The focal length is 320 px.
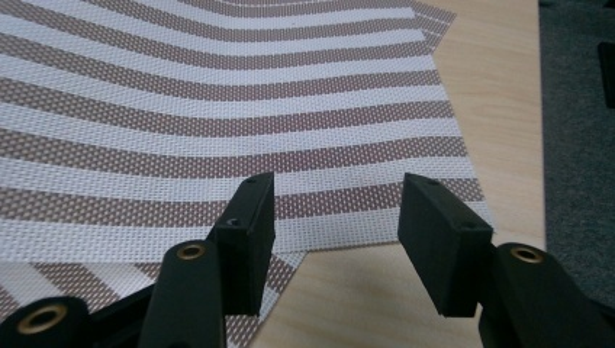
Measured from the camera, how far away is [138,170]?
0.516 feet

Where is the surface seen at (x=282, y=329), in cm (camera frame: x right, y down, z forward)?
(-1.0, 6.0, 12.1)

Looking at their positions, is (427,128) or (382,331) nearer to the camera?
(382,331)

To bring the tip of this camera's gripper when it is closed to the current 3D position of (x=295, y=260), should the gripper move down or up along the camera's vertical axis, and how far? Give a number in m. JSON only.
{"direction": "down", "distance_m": 0.030}

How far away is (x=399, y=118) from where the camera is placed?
0.168 m

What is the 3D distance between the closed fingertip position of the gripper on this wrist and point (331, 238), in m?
0.033

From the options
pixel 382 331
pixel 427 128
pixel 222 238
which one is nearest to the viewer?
pixel 222 238

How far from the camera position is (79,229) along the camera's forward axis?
0.143 m

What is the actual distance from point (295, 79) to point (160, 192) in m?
0.096

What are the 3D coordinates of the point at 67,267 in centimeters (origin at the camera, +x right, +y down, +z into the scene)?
(-10.4, 4.1, 13.6)

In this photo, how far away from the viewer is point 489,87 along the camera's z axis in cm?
17.6

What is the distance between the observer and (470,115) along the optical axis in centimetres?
16.8

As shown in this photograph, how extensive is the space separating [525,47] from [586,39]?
1.282m

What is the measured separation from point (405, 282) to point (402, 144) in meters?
0.067

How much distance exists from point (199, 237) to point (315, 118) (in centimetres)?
8.4

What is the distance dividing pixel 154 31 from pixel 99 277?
6.20 inches

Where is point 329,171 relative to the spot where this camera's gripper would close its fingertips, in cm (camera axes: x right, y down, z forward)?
(0.2, -0.7, 4.1)

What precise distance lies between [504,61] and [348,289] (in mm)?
162

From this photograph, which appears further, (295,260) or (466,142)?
(466,142)

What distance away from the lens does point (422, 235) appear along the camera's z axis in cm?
8.4

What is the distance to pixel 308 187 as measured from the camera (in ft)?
0.492

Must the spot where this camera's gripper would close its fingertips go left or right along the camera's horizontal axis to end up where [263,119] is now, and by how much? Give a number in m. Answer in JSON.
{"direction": "left", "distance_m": 0.032}

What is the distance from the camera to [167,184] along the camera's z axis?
153 mm

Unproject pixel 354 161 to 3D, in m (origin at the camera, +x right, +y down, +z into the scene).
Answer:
(0.023, -0.006, 0.156)

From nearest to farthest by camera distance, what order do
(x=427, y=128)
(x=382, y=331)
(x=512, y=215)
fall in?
1. (x=382, y=331)
2. (x=512, y=215)
3. (x=427, y=128)

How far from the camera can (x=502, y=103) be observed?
17.1cm
